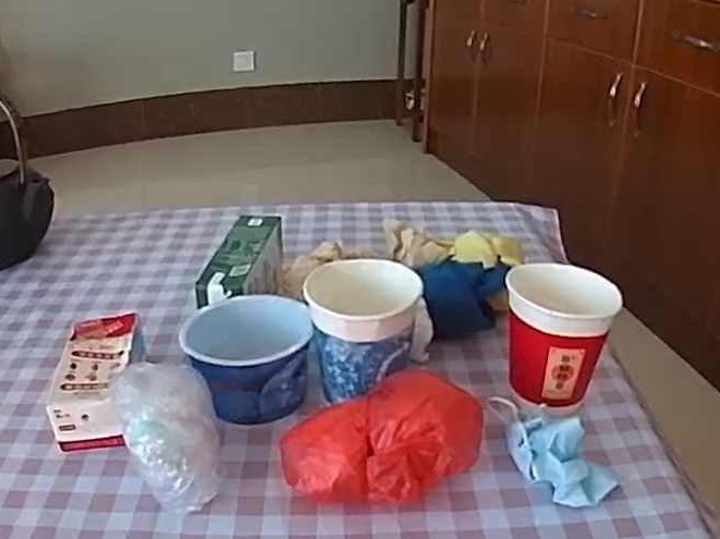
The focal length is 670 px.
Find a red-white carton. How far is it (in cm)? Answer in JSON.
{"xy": [95, 376], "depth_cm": 40.1}
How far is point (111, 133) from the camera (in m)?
2.552
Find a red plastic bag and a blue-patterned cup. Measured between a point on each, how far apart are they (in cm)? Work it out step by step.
Red plastic bag: at (380, 439), depth ≈ 34.3 cm
Blue-patterned cup: at (362, 327), depth ≈ 36.5 cm
Gap across the image ≈ 6.0 cm
Depth gap = 36.5 − 34.3 = 2.2 cm
Distance = √(gap across the image² + depth gap²) = √(6.0² + 2.2²) = 6.4 cm
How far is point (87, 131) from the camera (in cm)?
251.1
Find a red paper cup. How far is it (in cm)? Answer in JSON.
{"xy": [560, 338], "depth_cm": 38.5}
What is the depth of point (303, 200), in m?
2.008
